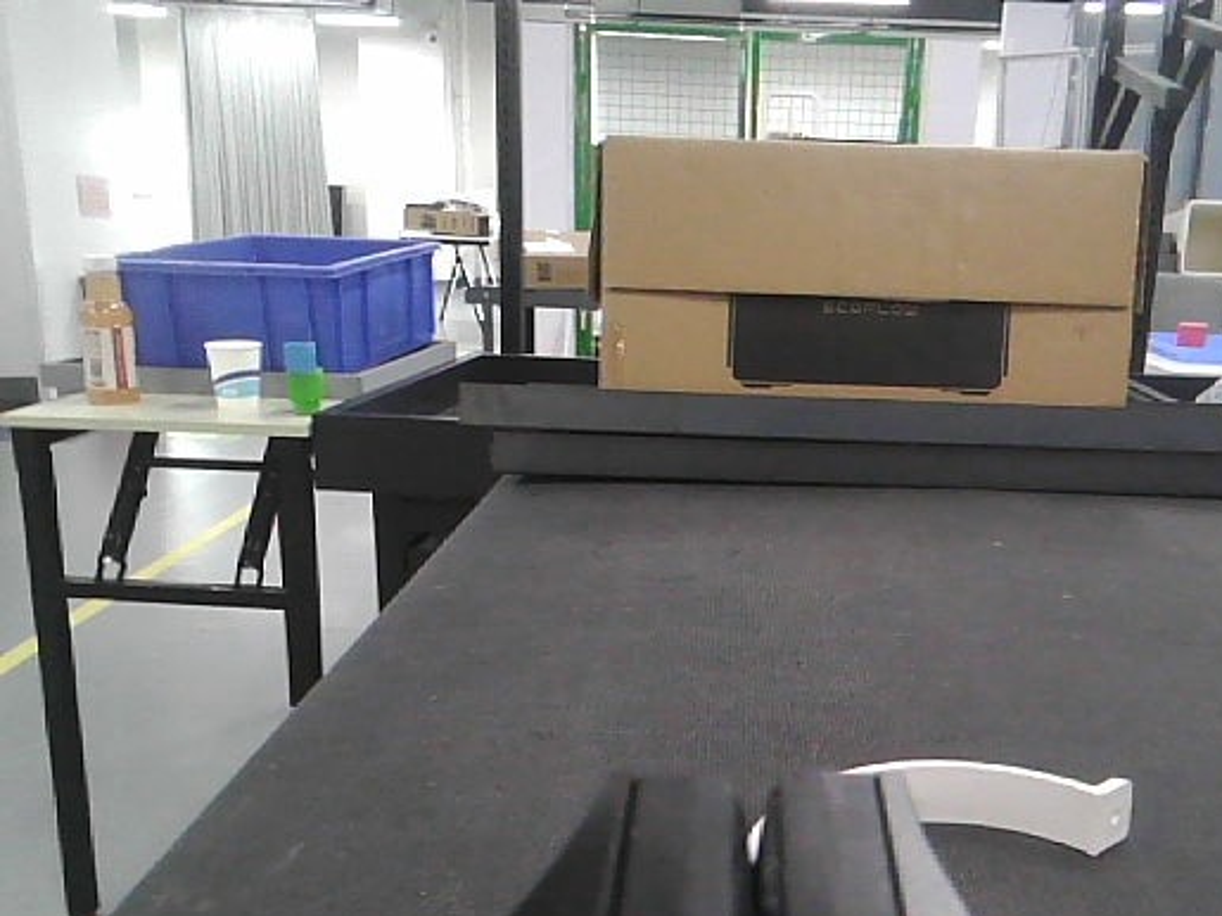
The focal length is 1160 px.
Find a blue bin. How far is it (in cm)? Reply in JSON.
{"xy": [274, 295], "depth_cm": 158.9}
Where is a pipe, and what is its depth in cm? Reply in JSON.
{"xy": [995, 791], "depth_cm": 46.4}
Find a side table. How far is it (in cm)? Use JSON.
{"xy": [143, 406], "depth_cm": 151.8}
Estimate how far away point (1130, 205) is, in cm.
101.8
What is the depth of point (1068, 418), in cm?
100.6
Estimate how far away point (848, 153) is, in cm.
101.9
